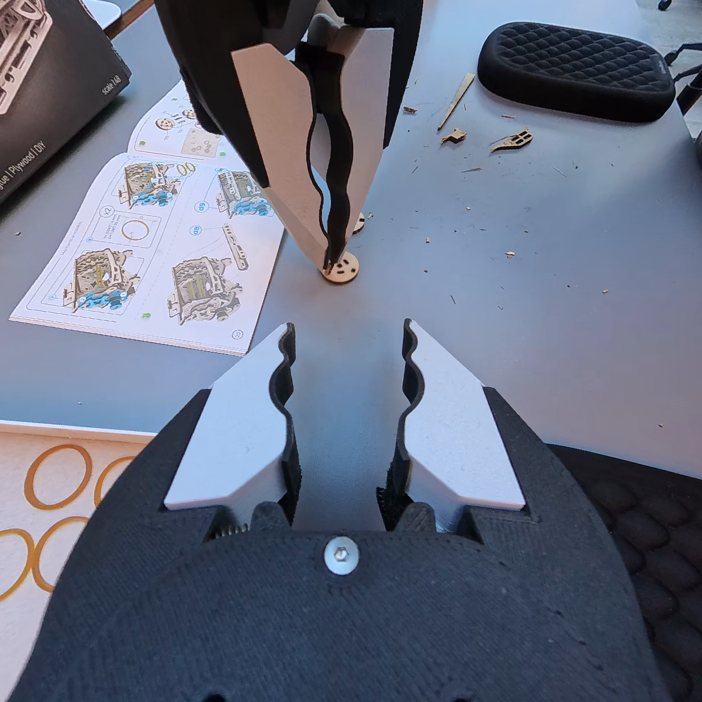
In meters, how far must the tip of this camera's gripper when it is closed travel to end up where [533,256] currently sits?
0.152

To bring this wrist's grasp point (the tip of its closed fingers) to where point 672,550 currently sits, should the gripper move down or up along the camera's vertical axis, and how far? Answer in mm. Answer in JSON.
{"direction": "down", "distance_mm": 97}

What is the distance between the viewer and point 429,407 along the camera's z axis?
85mm

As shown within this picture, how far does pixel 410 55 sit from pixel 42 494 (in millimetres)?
251

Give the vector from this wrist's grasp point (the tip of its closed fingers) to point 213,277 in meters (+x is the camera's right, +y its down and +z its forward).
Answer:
(-0.088, -0.033, 0.038)

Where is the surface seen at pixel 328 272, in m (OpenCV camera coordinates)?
(-0.015, -0.051, 0.191)

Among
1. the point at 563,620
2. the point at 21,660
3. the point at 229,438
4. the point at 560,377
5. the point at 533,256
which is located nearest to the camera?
the point at 563,620

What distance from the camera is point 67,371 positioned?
0.162 metres

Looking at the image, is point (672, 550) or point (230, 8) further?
point (672, 550)

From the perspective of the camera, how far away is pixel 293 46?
116 millimetres

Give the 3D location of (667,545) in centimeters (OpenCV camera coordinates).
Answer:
(13.1, 8.1, 12.2)

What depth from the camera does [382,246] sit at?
0.682 feet

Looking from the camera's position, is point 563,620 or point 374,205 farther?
point 374,205

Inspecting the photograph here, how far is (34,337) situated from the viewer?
0.169 meters

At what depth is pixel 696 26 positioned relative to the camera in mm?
2024

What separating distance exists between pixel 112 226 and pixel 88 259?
0.029 meters

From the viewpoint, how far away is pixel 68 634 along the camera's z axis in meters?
0.045

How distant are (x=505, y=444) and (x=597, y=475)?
99 millimetres

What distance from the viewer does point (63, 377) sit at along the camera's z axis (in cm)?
16.1

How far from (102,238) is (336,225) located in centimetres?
16.4

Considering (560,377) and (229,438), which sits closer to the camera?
(229,438)

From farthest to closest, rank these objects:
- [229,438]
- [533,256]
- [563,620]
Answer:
[533,256], [229,438], [563,620]

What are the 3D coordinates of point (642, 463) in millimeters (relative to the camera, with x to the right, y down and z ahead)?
(152, 59, 154)

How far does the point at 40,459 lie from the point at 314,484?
0.133 meters

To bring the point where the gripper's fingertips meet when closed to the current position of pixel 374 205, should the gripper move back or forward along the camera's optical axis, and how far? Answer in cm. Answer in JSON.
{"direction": "forward", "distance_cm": 7.1}

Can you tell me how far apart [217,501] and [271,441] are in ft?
0.058

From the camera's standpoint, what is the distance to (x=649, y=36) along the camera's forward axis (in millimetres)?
355
